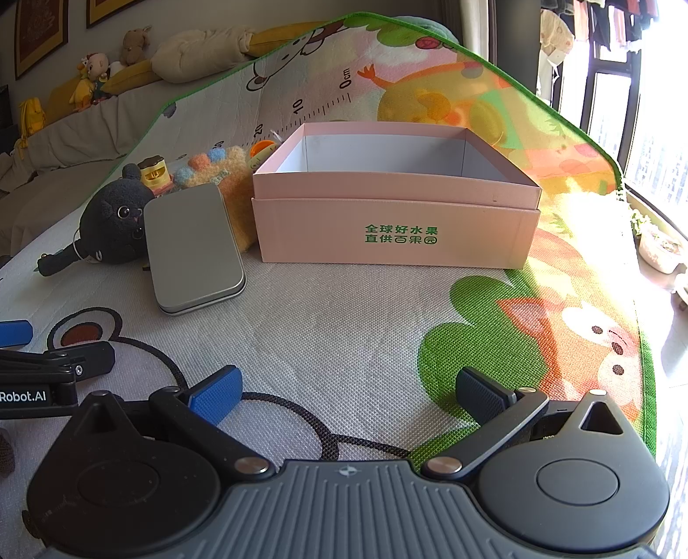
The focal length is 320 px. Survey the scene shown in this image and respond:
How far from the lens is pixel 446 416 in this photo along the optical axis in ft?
0.444

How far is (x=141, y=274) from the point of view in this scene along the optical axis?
23.0 centimetres

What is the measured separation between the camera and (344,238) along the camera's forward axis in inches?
8.68

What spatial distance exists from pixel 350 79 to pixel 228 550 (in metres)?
0.577

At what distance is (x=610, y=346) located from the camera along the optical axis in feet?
0.521

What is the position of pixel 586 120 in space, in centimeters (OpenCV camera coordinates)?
(230.5, -155.7, 220.3)

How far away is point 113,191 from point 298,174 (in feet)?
0.555

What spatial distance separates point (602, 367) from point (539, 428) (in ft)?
0.404

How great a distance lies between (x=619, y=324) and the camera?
0.173m

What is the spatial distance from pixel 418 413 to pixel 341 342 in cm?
5.8

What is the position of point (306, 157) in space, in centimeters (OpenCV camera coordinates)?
(-4.5, -14.7, 37.3)

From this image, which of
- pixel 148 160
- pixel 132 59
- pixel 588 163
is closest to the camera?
pixel 588 163

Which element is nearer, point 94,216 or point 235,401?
point 235,401

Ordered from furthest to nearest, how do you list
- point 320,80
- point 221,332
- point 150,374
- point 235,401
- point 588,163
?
point 320,80 → point 588,163 → point 221,332 → point 150,374 → point 235,401

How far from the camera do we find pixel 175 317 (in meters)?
0.190

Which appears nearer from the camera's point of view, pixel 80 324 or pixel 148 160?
pixel 80 324

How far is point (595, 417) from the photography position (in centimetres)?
6.8

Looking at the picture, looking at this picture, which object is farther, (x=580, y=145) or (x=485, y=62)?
(x=485, y=62)

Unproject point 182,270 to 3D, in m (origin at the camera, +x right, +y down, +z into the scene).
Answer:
(-0.102, -0.006, 0.189)

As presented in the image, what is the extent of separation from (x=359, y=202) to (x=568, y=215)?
0.830ft

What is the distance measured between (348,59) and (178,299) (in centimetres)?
51.4

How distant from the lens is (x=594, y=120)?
6.890 ft

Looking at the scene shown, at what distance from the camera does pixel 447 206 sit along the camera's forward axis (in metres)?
0.201
